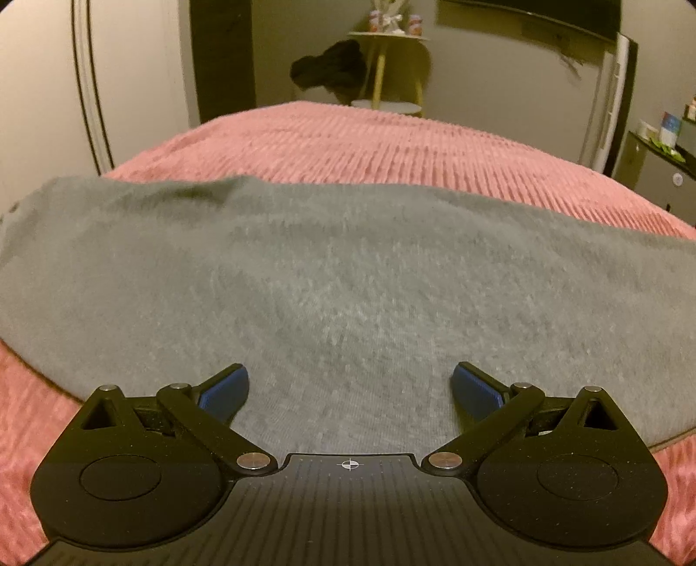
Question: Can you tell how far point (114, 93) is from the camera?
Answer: 32.2 inches

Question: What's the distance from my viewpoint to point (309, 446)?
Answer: 5.0 inches

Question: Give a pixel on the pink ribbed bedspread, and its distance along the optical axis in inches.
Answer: (392, 144), 16.8 inches

